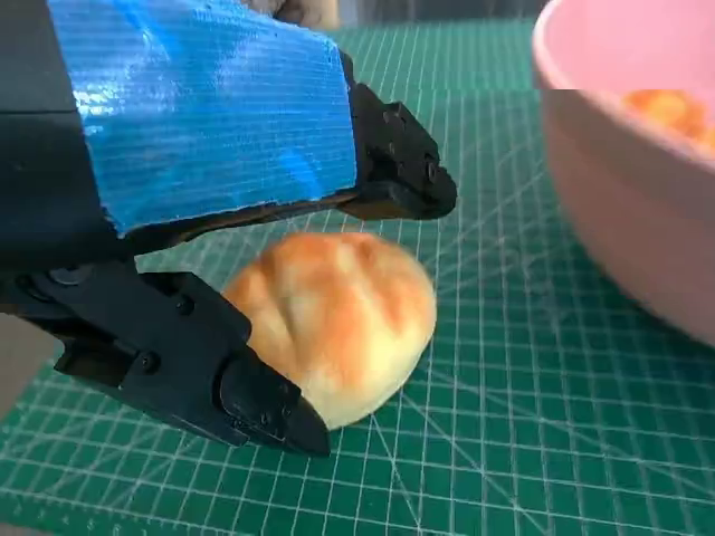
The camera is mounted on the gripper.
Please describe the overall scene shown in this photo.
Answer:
A black gripper with blue tape on its upper part reaches over a golden-brown bun resting on a green mat marked with a grid. To the right stands a pink bowl containing something orange and blurred.
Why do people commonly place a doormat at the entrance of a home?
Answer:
A doormat allows people to wipe dirt and moisture from their shoes before entering.
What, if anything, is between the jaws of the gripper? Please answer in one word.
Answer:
Bun
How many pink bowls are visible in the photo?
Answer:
There is one pink bowl visible.
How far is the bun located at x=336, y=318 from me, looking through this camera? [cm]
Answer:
12.8 cm
